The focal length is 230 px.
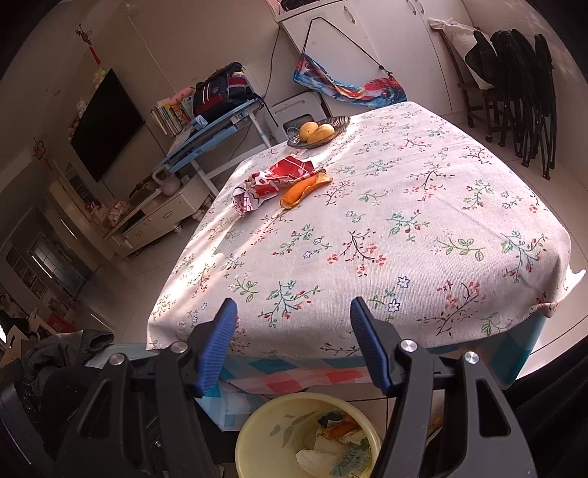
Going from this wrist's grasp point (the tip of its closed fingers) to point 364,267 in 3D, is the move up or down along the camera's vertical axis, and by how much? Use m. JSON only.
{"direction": "up", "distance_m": 0.021}

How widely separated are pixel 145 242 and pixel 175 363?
7.852ft

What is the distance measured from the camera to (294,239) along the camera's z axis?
247 millimetres

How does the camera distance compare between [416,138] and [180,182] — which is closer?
[416,138]

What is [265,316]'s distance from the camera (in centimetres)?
18.4

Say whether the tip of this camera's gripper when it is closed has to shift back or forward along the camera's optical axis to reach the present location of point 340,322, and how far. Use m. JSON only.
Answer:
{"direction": "forward", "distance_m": 0.026}

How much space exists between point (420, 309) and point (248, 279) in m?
0.16

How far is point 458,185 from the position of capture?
0.18 m

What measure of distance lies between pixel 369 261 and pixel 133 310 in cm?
182.7

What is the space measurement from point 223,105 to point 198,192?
32.08 inches

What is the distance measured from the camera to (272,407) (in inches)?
11.10

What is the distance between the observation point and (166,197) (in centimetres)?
158.6

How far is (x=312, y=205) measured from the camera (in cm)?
27.8

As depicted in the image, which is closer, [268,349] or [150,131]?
[268,349]

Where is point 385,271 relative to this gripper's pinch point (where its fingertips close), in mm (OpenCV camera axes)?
(68, -18, 30)

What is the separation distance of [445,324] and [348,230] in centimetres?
12.5

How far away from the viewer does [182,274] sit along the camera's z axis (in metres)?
0.31

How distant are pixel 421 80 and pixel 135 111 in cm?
212.1

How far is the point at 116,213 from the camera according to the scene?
1.77 metres

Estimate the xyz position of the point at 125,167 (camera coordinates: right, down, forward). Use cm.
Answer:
(-173.0, -81.2, 174.3)

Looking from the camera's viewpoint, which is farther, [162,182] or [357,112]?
[162,182]

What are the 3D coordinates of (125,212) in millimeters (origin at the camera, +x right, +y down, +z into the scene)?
(-1742, -353, 1842)

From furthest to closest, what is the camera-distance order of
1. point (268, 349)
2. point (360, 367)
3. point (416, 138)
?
1. point (416, 138)
2. point (360, 367)
3. point (268, 349)

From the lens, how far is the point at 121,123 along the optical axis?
4.444ft

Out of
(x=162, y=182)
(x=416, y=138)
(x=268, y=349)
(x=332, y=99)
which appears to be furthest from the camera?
(x=162, y=182)

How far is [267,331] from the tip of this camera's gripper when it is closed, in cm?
6.6

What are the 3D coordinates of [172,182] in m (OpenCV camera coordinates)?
(-0.929, -0.493, 1.506)
